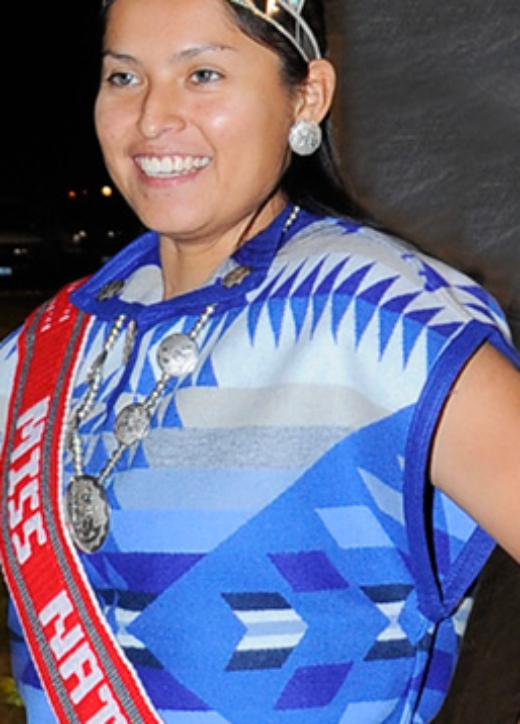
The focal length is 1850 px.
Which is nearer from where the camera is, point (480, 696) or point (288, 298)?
point (288, 298)

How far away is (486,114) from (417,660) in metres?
1.05

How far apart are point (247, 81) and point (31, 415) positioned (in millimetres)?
387

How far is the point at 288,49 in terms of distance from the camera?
5.60 feet

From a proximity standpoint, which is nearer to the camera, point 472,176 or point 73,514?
point 73,514

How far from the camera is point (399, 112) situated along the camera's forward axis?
2.54 m

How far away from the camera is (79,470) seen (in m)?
1.71

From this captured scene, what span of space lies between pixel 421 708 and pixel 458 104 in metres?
1.07

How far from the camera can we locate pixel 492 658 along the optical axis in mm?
2584

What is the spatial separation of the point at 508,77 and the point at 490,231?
0.20m

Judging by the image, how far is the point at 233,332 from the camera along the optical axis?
5.33 ft

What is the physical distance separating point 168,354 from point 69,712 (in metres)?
0.34

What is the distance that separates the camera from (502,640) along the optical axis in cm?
258

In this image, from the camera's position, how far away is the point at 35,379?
1.82m

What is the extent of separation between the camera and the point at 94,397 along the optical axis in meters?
1.75

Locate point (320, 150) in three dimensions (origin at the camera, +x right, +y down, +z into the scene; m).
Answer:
(0.06, -0.20, 1.79)

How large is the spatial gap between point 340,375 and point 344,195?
0.34 m

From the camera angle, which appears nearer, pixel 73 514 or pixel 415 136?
pixel 73 514

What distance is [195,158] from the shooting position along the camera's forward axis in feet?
5.57

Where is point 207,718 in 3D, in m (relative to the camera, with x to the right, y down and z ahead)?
(-0.05, 0.31, 1.58)

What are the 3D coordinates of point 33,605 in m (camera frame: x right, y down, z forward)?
(-0.21, 0.23, 1.71)
